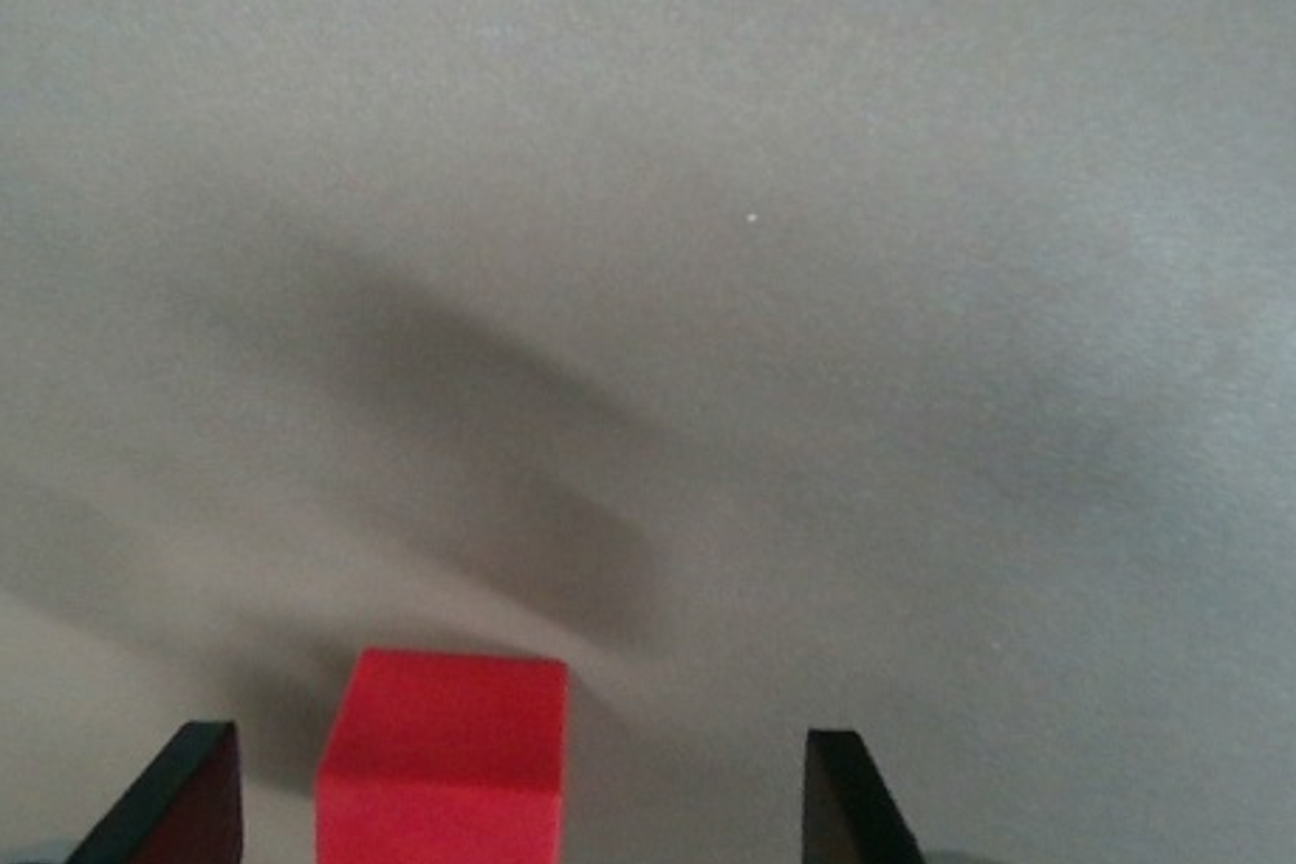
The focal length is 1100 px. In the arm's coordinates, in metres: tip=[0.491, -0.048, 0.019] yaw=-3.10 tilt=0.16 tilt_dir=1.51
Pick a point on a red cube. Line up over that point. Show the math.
Red cube: at (439, 851)
Going straight down, the gripper lands at: (521, 809)
Gap right in the picture: about -0.010 m
Gap up in the picture: about 0.003 m
Picture right, in the arm's axes = (cos(yaw), sin(yaw)) = (cos(-3.10), sin(-3.10)) = (-0.999, -0.042)
Picture up, in the arm's axes = (-sin(yaw), cos(yaw)) = (0.042, -0.999)
Move = gap right * picture right + gap up * picture up = -0.010 * (-0.999, -0.042) + 0.003 * (0.042, -0.999) = (0.010, -0.003) m
New position = tip + move = (0.491, -0.048) + (0.010, -0.003) = (0.501, -0.051) m
Distance to move = sqrt(0.010^2 + (-0.003)^2) = 0.010 m
Already lined up (within 0.02 m)? 0.010 < 0.02, so yes
